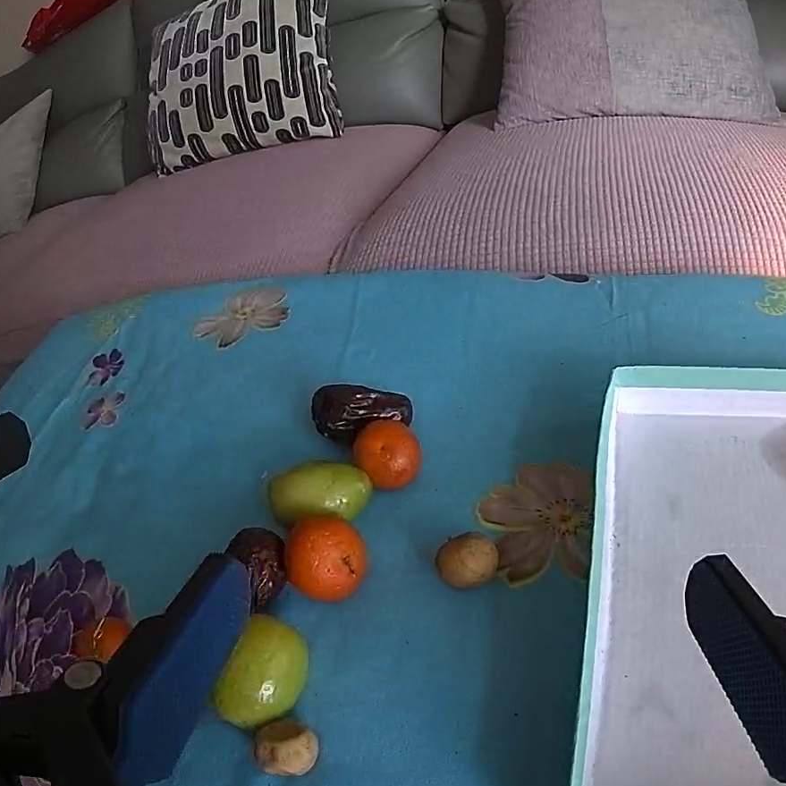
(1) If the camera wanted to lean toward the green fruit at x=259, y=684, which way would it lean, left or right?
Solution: left
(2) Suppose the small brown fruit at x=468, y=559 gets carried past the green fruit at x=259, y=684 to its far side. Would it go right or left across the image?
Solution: left
